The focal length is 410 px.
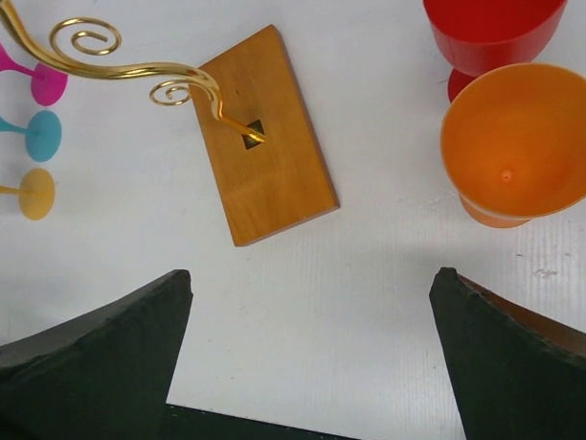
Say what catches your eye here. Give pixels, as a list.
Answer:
- orange wine glass [527, 140]

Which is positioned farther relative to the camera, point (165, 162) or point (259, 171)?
point (165, 162)

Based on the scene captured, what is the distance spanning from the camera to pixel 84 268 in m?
0.563

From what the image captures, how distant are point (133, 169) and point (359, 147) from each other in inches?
11.72

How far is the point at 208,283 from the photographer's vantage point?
1.577 ft

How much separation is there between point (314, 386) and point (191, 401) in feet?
0.516

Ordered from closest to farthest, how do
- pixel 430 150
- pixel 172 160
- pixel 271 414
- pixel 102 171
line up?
pixel 430 150
pixel 271 414
pixel 172 160
pixel 102 171

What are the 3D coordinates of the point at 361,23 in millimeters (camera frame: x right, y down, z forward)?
(71, -203, 426)

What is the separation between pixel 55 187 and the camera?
599 mm

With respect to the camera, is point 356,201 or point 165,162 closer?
point 356,201

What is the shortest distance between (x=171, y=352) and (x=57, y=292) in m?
0.537

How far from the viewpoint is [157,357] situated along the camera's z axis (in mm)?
118

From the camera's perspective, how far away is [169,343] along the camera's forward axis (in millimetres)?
128

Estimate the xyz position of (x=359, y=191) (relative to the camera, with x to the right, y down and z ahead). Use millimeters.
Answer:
(67, -29, 414)

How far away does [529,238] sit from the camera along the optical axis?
0.347m

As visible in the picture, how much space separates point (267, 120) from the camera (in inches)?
17.29

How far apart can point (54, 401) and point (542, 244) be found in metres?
0.373

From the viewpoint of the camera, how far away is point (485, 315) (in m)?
0.100
